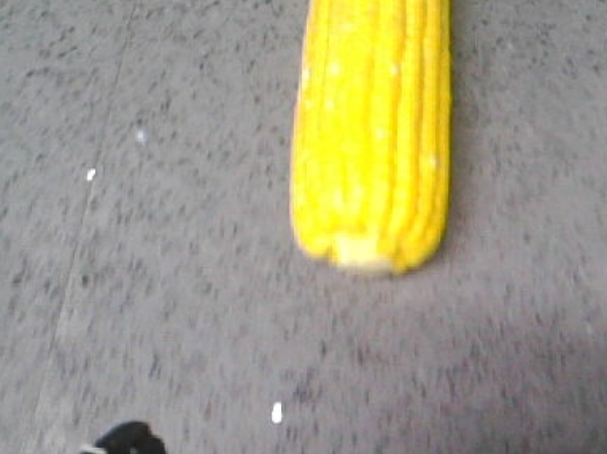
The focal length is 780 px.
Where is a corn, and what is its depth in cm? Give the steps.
Location: (372, 134)
Endpoints: (301, 82), (449, 85)
Size in pixels = √((449 - 301)² + (85 - 82)²) = 148 px
True size ≈ 4.8 cm
Distance from the camera = focal length · true size / size in pixels = 780 · 4.8 / 148 = 25.3 cm
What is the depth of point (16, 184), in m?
0.275
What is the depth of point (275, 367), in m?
0.257
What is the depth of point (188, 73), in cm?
29.2
